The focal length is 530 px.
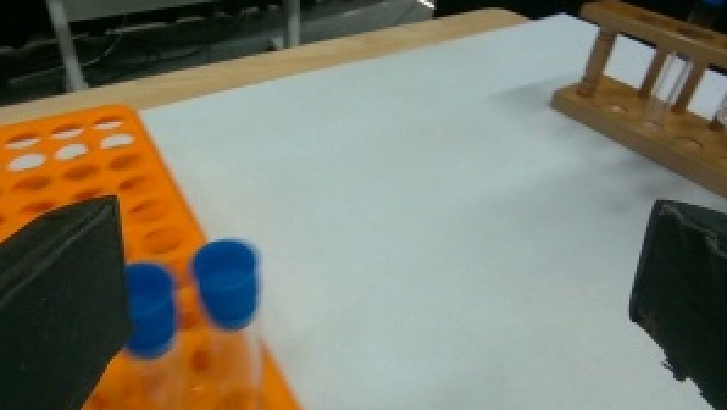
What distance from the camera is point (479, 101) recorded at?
45.1 cm

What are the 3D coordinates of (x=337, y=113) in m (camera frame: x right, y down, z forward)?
(-0.021, -0.072, 0.417)

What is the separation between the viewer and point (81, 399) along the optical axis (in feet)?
0.24

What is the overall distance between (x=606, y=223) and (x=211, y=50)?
6.143ft

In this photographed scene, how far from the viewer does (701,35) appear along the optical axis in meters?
0.36

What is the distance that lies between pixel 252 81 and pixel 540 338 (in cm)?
35.1

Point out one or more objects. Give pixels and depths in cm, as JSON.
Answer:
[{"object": "orange rack", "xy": [8, 186], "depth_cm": 24.4}, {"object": "blue-capped tubes", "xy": [230, 291], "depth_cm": 12.1}]

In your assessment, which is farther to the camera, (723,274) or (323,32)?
(323,32)

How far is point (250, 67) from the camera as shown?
51.7 cm

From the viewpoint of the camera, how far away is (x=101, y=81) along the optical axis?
1708 millimetres

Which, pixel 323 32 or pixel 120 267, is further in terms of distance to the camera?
pixel 323 32

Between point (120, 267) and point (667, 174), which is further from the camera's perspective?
point (667, 174)

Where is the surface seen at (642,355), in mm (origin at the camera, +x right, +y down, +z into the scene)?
(132, 71, 260)

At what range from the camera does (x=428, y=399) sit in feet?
0.76

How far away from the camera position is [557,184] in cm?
36.4

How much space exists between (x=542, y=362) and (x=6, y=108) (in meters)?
0.45

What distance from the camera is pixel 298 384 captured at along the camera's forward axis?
231 millimetres

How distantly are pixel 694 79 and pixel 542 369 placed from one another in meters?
0.29
